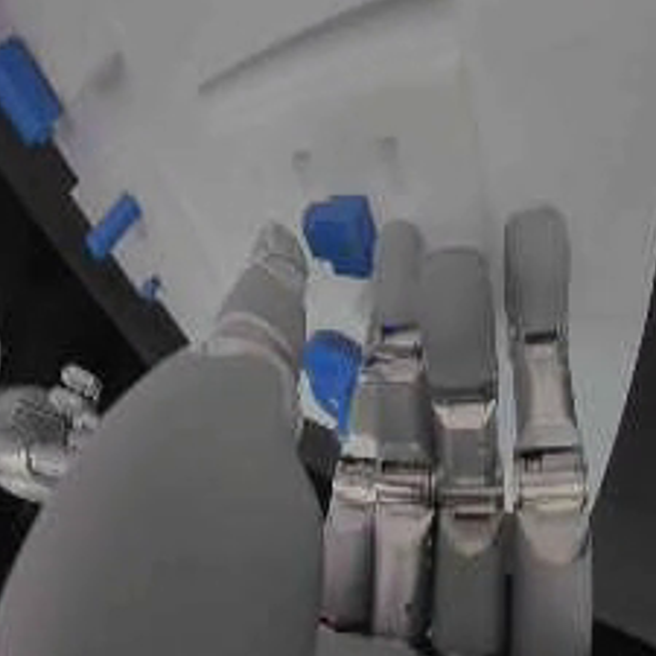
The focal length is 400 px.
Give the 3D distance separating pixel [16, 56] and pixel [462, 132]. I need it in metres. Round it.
approximately 0.28 m
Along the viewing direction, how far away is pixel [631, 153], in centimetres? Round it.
approximately 8 cm
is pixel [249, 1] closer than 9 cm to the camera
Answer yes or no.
no
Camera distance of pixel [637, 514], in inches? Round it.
approximately 6 in
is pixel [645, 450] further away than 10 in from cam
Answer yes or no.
no
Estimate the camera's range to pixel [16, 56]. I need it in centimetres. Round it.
approximately 20 cm
